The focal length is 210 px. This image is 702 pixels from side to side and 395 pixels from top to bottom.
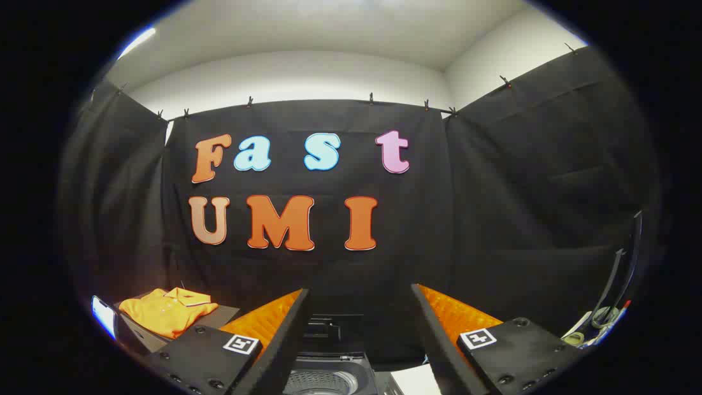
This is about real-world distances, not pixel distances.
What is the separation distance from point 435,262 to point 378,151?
85.6 centimetres

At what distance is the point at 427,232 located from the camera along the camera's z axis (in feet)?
3.802

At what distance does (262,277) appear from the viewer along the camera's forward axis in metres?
1.038

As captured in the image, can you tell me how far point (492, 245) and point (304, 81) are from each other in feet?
6.874

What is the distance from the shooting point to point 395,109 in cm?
127.7

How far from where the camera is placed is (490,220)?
94.9 cm

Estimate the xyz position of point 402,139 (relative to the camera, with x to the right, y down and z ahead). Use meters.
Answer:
(0.325, -0.430, 1.240)

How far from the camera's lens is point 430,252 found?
3.744 ft

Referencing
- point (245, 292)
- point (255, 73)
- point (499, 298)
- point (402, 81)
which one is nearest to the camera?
point (499, 298)

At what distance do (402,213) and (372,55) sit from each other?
2.134m

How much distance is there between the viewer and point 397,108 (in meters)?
1.281

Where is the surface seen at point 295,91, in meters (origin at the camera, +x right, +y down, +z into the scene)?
(-0.505, -1.095, 1.564)

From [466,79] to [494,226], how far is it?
180.7 cm

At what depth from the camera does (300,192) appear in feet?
3.683

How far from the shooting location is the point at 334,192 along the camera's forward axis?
1.145 metres

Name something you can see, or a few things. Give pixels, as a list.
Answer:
- white flat panel (420, 387)
- small dark top-loading washing machine (328, 390)
- orange polo shirt (165, 309)
- thin curved stand (613, 276)

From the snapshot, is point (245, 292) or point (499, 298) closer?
point (499, 298)
